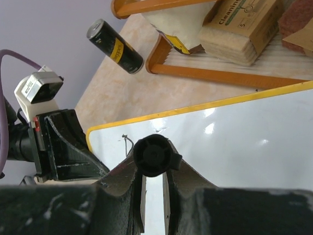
Subtracting the depth of the spot at <194, 113> from that of the spot at <123, 39> gives 0.302 metres.
distance from the spot at <123, 39> to the spot at <225, 182> is roughly 0.417 metres
Looking through the camera, the marker seen at <152, 152> is about 0.094 metres away.
Taking depth into account, the marker seen at <152, 152> and the spot at <294, 147> are 0.128 metres apart.
Of the spot at <226, 6> and the spot at <225, 182>, the shallower in depth is the spot at <225, 182>.
Of the spot at <294, 147> and the spot at <97, 174>, the camera is farther from the spot at <97, 174>.
The depth of the spot at <12, 79> is 0.611 metres.
